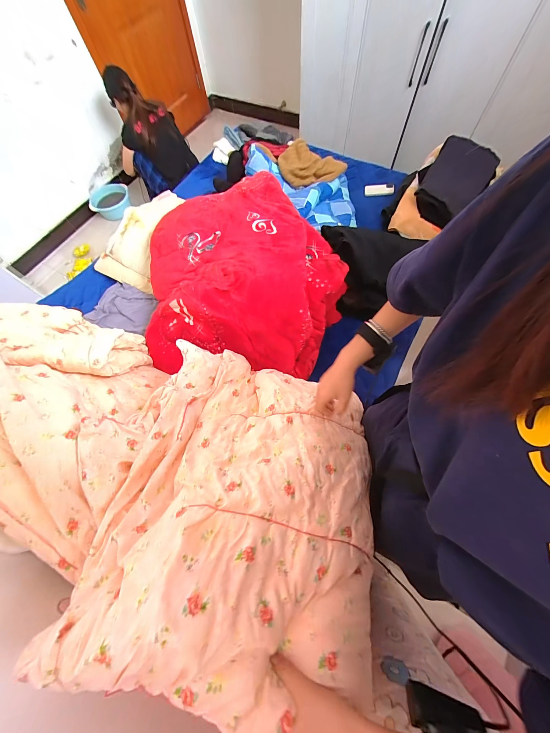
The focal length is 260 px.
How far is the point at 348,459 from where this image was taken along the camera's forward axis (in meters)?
0.490

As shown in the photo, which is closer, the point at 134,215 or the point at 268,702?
the point at 268,702

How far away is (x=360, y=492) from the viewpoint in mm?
459

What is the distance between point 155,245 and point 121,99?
57.89 inches

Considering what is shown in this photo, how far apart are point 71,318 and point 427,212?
1.464 metres

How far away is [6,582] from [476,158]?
1.988 metres

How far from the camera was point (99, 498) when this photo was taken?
0.428m

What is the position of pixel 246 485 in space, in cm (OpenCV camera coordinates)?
(-4.3, 18.1, 39.2)

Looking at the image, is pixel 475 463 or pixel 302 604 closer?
pixel 475 463

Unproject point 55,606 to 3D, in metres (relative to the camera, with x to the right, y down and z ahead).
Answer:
(-0.382, 0.417, 0.448)

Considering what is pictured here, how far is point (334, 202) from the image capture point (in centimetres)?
131.0

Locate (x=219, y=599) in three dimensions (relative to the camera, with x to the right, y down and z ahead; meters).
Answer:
(-0.063, 0.264, 0.291)

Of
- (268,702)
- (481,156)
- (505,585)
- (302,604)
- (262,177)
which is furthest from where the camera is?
(481,156)

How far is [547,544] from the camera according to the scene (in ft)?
0.625

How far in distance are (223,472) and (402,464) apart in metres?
0.292

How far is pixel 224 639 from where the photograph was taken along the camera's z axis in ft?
0.901

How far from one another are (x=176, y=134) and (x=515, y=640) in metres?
2.662

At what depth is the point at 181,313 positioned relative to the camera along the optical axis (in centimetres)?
90.9

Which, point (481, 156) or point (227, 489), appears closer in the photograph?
point (227, 489)

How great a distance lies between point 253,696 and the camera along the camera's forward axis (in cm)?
26.7

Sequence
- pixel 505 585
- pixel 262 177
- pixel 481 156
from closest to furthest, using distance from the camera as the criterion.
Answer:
pixel 505 585 → pixel 262 177 → pixel 481 156

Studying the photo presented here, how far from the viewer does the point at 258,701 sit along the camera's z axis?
269mm

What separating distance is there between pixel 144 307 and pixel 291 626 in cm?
120.7
